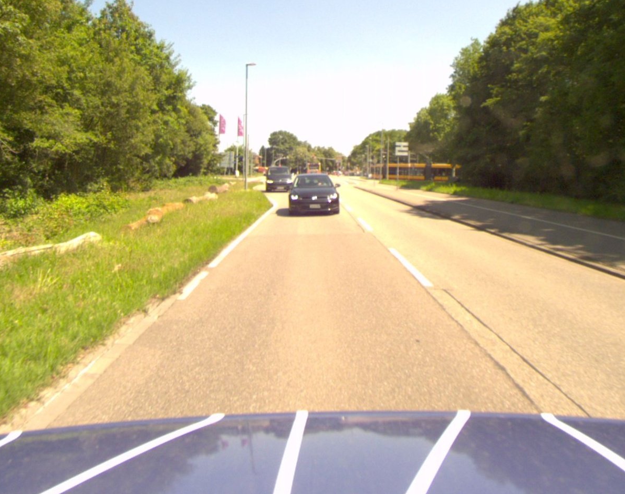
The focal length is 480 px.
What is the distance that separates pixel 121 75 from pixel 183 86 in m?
9.27

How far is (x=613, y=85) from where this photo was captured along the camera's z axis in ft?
66.1

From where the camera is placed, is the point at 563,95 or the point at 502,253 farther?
the point at 563,95

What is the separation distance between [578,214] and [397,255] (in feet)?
35.2

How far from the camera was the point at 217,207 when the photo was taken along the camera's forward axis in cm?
1819

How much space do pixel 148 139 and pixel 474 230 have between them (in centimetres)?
1586

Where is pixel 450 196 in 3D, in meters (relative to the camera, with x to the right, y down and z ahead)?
(7.79, -2.91, 27.04)

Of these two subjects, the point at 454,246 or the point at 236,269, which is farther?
the point at 454,246

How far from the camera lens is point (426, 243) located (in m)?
10.7

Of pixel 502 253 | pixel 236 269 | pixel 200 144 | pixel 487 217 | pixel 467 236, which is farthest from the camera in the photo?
pixel 200 144

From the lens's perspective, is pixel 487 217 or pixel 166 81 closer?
pixel 487 217

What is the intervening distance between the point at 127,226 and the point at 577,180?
90.7ft

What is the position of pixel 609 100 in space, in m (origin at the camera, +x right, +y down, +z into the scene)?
(13.79, -6.81, 21.70)

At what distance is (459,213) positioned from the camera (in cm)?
1794

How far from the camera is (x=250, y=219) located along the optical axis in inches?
584

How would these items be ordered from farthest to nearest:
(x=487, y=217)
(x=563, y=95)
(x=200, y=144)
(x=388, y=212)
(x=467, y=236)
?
1. (x=200, y=144)
2. (x=563, y=95)
3. (x=388, y=212)
4. (x=487, y=217)
5. (x=467, y=236)

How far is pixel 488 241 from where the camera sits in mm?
11548

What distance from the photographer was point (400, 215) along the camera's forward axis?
17.7 m

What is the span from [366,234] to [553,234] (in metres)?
4.67

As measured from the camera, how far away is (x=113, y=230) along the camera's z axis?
11.5m

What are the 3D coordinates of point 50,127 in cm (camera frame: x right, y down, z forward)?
(-894, -405, 1567)

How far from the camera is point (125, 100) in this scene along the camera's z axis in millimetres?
21349

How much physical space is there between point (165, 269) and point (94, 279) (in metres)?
0.97
